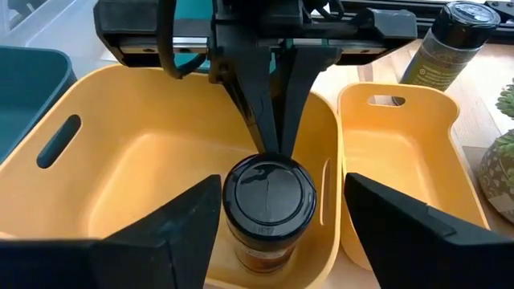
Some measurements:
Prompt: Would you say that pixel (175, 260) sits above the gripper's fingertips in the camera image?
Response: no

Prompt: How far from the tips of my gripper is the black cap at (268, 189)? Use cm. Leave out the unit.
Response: 1.9

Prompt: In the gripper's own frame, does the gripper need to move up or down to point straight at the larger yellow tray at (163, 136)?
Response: down

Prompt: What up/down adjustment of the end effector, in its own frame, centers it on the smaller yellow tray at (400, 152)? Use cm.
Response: down by 4.4

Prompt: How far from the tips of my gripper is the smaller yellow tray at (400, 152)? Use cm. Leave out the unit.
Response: 20.5

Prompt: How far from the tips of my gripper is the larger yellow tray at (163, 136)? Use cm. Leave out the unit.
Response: 19.1

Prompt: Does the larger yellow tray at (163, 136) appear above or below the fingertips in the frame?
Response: above

